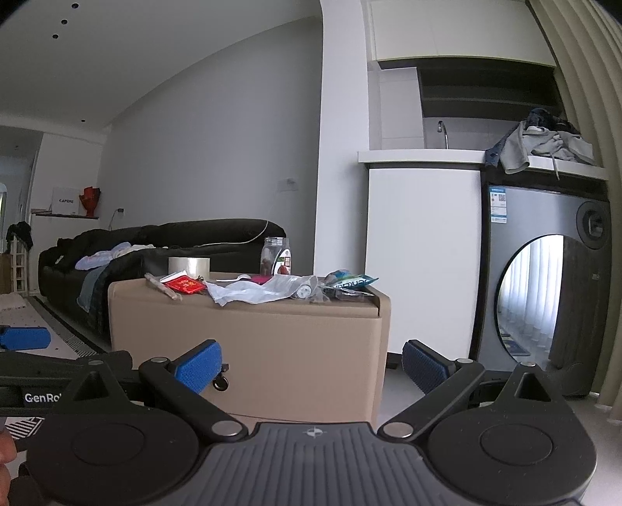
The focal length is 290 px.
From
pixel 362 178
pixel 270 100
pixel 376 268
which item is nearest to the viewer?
pixel 376 268

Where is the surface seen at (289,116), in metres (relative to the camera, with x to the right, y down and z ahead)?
(-0.162, -1.114, 1.810)

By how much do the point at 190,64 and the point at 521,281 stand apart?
3.23m

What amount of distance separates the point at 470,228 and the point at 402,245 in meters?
0.26

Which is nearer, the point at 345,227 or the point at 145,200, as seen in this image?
the point at 345,227

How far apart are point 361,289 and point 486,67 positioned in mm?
1588

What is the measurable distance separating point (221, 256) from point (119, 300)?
87.0cm

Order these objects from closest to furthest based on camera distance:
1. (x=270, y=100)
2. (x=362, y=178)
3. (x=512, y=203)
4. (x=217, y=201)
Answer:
(x=512, y=203)
(x=362, y=178)
(x=270, y=100)
(x=217, y=201)

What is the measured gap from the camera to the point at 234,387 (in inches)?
14.00

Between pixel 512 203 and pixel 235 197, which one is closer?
pixel 512 203

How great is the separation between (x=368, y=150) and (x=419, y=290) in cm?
64.5

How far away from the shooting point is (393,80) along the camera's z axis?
1316mm

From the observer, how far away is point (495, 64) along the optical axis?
1.02m

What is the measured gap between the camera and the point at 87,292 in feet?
3.75

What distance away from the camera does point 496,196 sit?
830 millimetres

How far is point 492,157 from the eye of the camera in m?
0.82

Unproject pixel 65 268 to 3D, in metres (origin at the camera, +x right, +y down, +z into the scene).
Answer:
(-1.763, -0.055, 1.518)

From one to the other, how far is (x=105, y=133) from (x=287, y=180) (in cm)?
355.8

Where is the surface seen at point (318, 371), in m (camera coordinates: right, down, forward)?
(0.008, 0.119, 0.350)

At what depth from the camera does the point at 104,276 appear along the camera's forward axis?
1.07m

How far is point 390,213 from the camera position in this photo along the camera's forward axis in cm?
105.5

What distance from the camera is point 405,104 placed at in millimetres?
1310

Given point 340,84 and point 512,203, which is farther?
point 340,84
